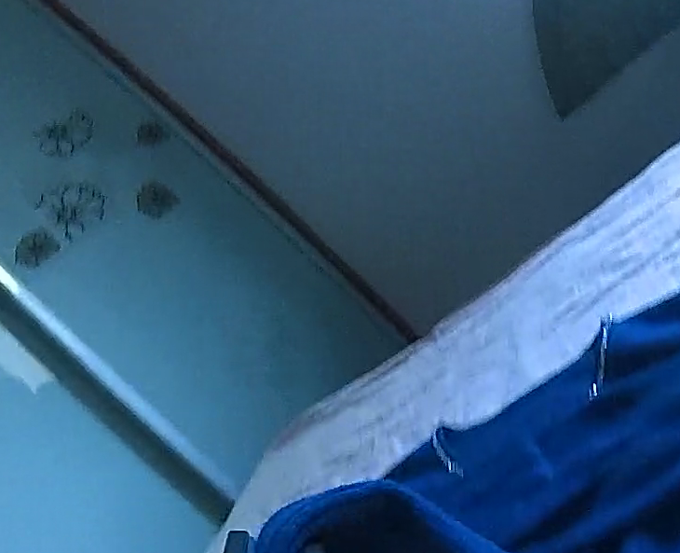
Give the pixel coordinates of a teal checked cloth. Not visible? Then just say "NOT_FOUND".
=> NOT_FOUND
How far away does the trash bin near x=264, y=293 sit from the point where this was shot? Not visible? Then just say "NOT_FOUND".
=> NOT_FOUND
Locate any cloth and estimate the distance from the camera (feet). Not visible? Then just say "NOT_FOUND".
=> x=652, y=450, 1.1 ft
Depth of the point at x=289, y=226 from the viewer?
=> 6.2 ft
